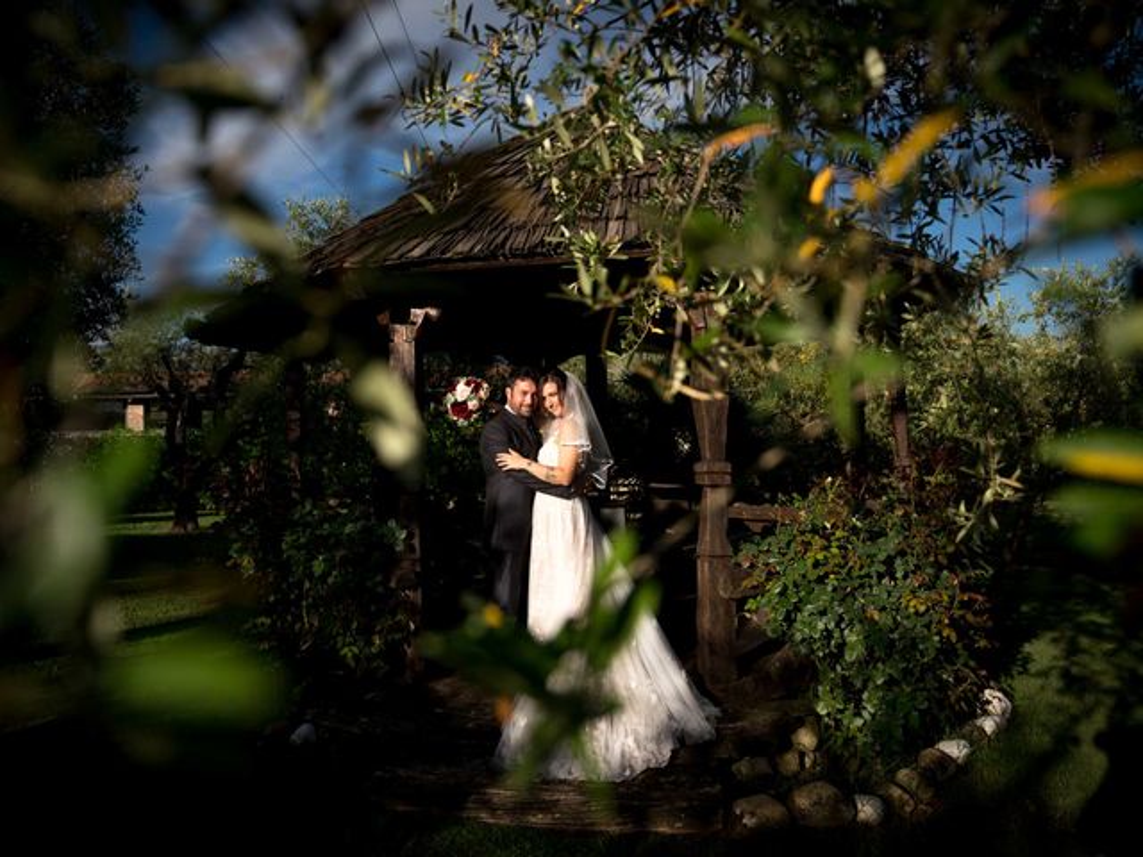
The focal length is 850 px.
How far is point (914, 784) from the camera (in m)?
4.832
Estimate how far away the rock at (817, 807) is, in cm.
460.5
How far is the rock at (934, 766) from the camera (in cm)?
513.3
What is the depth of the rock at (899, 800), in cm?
474.2
